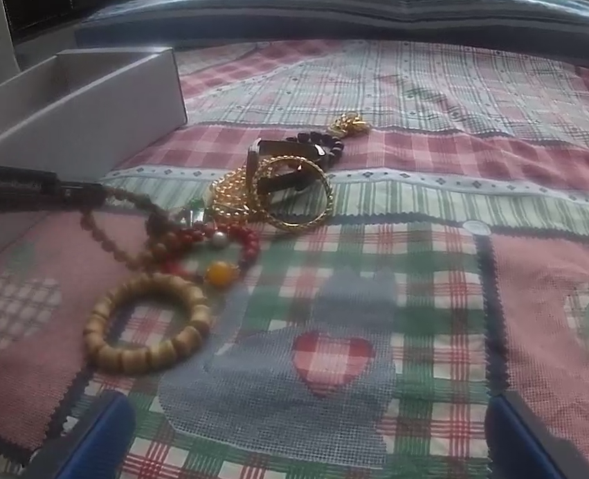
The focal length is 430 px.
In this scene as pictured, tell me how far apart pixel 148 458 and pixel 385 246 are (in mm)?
213

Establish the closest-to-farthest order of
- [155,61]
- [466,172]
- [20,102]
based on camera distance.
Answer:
[466,172] < [155,61] < [20,102]

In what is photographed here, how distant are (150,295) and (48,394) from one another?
104 mm

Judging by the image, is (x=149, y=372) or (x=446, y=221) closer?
(x=149, y=372)

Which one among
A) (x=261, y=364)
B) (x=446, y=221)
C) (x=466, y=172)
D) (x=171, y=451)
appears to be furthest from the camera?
(x=466, y=172)

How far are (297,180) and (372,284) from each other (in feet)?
0.402

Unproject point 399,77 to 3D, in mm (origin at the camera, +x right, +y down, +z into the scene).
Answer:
(145, -231, 559)

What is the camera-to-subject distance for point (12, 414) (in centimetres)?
21.5

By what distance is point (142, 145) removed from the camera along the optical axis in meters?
0.469

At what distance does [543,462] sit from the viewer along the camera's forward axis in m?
0.073

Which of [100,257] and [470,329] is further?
[100,257]

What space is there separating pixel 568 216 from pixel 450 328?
6.95 inches

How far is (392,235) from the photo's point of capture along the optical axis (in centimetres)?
31.1

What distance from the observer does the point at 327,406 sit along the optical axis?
0.213 m

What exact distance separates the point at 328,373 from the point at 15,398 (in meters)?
0.207

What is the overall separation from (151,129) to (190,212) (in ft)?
0.596

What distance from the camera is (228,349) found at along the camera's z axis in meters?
0.248

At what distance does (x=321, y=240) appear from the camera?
0.320m

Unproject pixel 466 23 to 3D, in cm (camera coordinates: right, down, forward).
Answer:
(29.8, -38.7, 63.9)

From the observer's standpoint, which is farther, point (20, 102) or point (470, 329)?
point (20, 102)

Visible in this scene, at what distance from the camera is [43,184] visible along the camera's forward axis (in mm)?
198

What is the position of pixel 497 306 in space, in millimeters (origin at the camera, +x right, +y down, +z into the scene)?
(131, 42, 250)

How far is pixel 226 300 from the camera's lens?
0.927 feet
